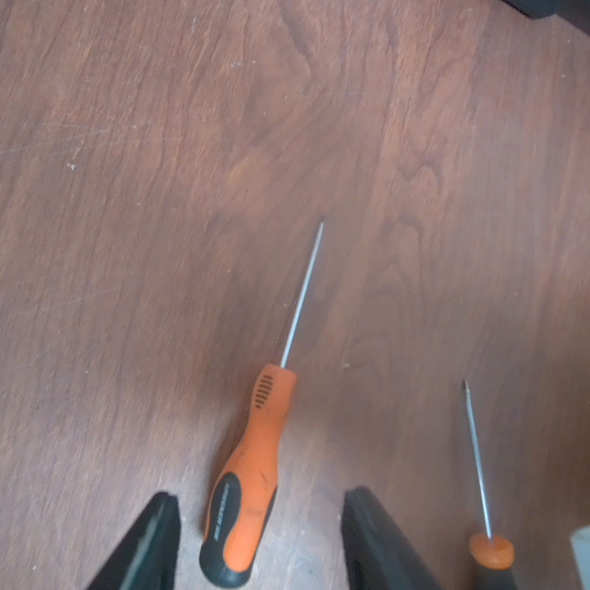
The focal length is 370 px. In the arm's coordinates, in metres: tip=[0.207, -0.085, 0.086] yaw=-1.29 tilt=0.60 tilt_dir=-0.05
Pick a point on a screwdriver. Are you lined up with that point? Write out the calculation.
Screwdriver: pixel (245, 490)
Where the gripper would land if it went straight down: (229, 425)
Error right in the image: about 0.004 m
Error up in the image: about -0.019 m
Image right, in the arm's axes = (cos(yaw), sin(yaw)) = (cos(-1.29), sin(-1.29)) = (0.277, -0.961)
Image up, in the arm's axes = (-sin(yaw), cos(yaw)) = (0.961, 0.277)
Move = error right * image right + error up * image up = 0.004 * (0.277, -0.961) + (-0.019) * (0.961, 0.277) = (-0.017, -0.009) m
New position = tip + move = (0.207, -0.085) + (-0.017, -0.009) = (0.190, -0.094) m
Length of the move = sqrt((-0.017)^2 + (-0.009)^2) = 0.019 m
Lined up (within 0.02 m)? 0.019 < 0.02, so yes
